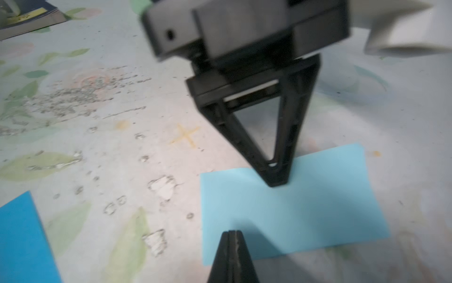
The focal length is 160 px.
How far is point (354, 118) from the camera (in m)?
0.169
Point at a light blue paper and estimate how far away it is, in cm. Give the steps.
Position in the image: (320, 211)
Endpoints: (202, 218), (371, 190)
Apparent size = sqrt((371 - 202)^2 + (218 - 190)^2) = 171 px
True size: about 13.4 cm
Depth = focal length * true size / apparent size = 160 * 13.4 / 171 = 12.5 cm
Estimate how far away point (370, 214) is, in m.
0.117
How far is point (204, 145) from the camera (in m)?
0.145
